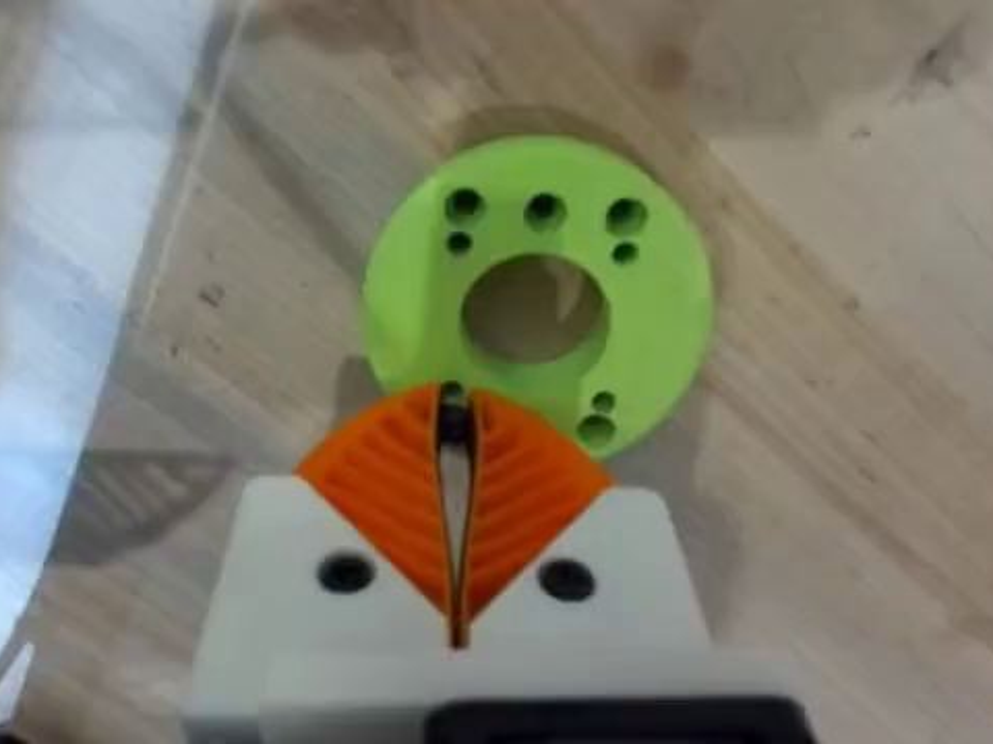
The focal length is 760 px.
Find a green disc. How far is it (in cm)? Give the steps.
Position in the image: (536, 195)
Opposite edges: (384, 235), (706, 336)
Apparent size = sqrt((706 - 384)^2 + (336 - 235)^2) = 337 px
Actual size ≈ 8.6 cm
Depth = focal length * actual size / apparent size = 760 * 8.6 / 337 = 19.4 cm
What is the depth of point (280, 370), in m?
0.224
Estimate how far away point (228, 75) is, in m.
0.192
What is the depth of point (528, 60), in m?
0.187
